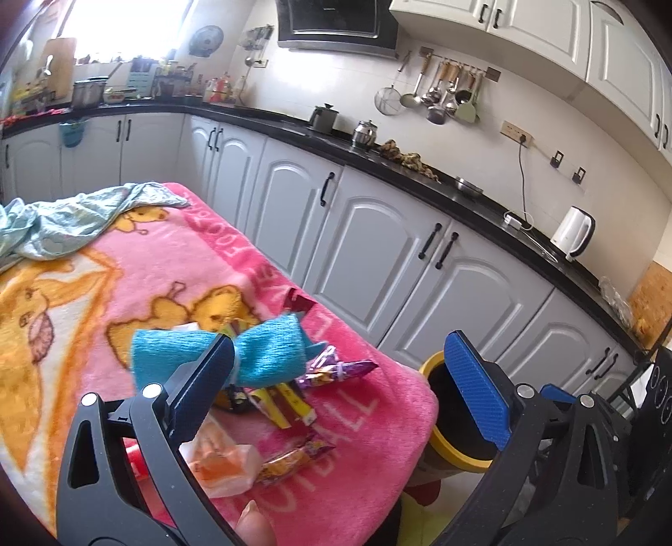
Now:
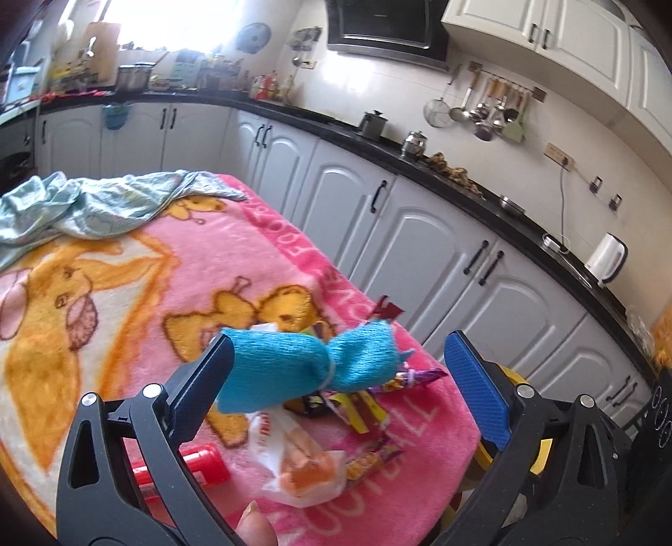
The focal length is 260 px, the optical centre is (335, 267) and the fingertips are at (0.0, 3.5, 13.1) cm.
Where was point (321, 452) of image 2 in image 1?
[231, 446]
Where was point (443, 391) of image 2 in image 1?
[383, 382]
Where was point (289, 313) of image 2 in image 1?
[219, 313]
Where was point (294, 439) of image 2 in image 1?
[206, 433]
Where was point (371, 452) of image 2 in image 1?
[297, 448]
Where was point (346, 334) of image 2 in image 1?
[252, 330]
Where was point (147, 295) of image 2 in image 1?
[94, 307]
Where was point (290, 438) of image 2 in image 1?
[203, 432]
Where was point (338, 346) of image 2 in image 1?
[243, 341]
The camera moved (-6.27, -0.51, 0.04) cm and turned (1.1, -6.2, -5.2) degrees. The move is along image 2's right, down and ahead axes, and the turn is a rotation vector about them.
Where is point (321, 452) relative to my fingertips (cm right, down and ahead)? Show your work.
Same point in image 1: (231, 446)
Lens distortion: too large to triangulate
Estimated depth ~ 14.7 cm
Right of the camera ~ -1.0 cm
Down from the camera ~ 13.0 cm
Offset = (right, down, depth) - fingertips = (-1.0, 13.0, 14.7) - (0.0, 3.5, 13.1) = (-1.0, 9.5, 1.6) cm
Between the fingers? no
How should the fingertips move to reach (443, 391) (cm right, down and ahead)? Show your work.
Same point in image 1: (383, 382)
Lens distortion: too large to triangulate
Estimated depth ~ 28.9 cm
Right of the camera ~ 14.1 cm
Down from the camera ~ 16.1 cm
Offset = (right, down, depth) - fingertips = (14.1, 16.1, 28.9) - (0.0, 3.5, 13.1) = (14.1, 12.6, 15.8) cm
Between the fingers? no
